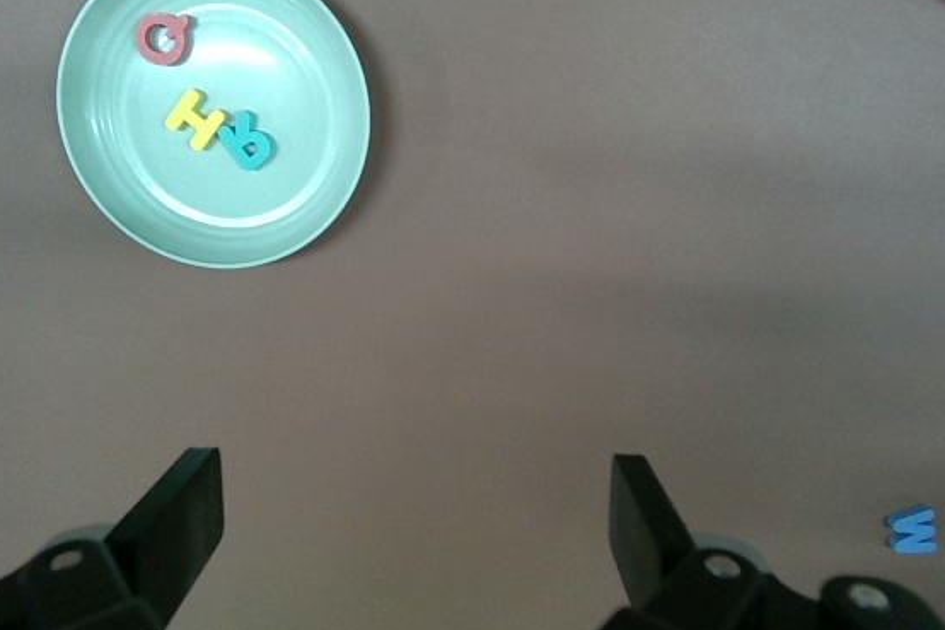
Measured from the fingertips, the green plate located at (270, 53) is 33.3 centimeters away.
